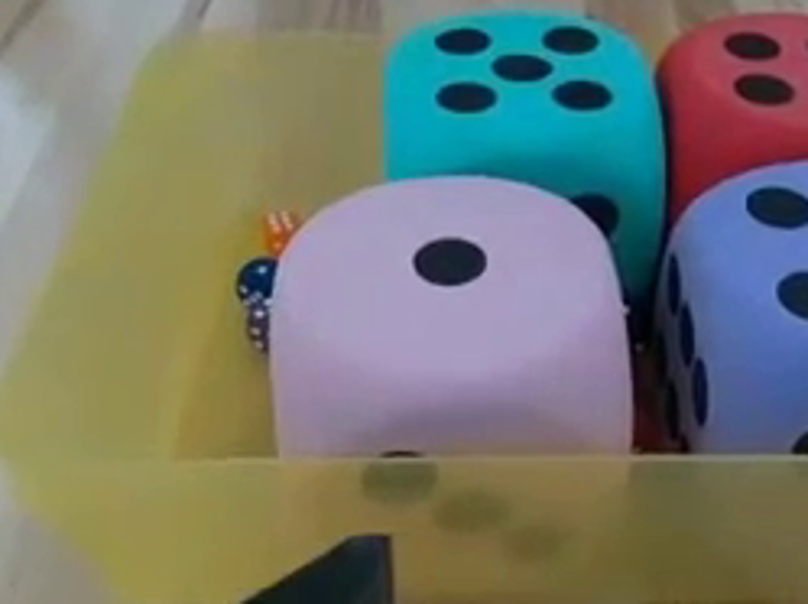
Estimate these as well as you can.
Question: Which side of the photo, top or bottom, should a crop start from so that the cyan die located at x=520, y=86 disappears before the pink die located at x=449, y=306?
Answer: top

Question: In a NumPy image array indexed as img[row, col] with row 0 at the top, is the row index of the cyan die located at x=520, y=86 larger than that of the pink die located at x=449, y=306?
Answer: no

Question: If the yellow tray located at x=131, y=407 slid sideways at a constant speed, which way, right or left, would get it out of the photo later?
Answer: right

